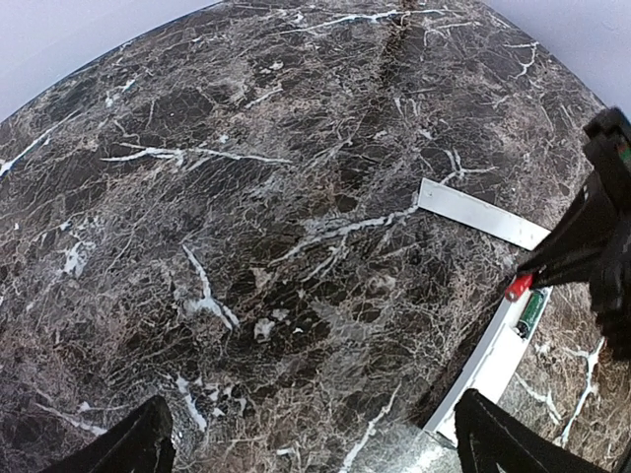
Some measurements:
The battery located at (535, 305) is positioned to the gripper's right.
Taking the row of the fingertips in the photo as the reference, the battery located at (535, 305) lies above it.
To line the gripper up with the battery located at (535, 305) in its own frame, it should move 7 inches to the right and 2 inches down.
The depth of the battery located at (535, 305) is 8 inches.
